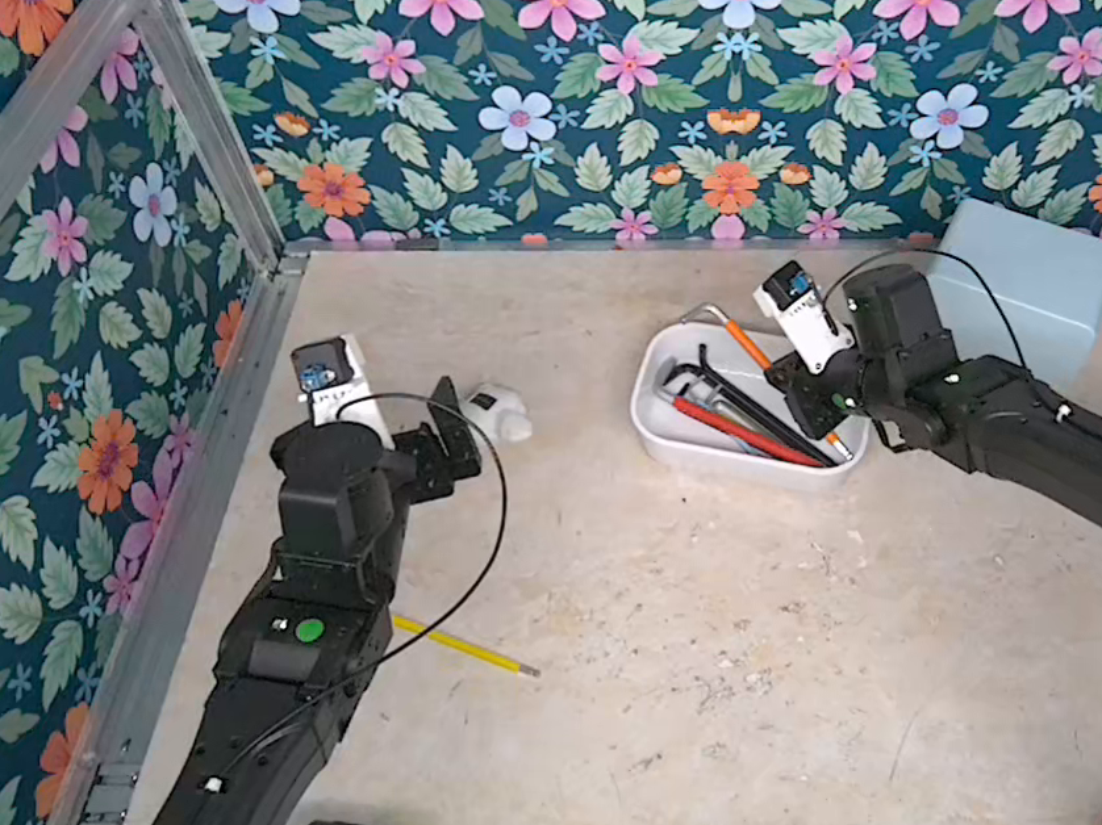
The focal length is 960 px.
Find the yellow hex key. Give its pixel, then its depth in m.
(513, 665), 0.895 m
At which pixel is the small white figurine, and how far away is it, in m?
(497, 407), 1.028 m
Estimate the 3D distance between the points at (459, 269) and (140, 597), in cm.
50.3
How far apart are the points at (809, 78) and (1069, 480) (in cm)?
62.3
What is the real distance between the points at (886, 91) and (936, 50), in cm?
7.0
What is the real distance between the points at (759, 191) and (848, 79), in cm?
18.4
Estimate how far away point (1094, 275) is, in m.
0.992
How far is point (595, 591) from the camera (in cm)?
94.0
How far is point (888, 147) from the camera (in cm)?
115.3
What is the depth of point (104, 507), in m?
0.946
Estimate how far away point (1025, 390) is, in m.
0.662
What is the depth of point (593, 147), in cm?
115.6
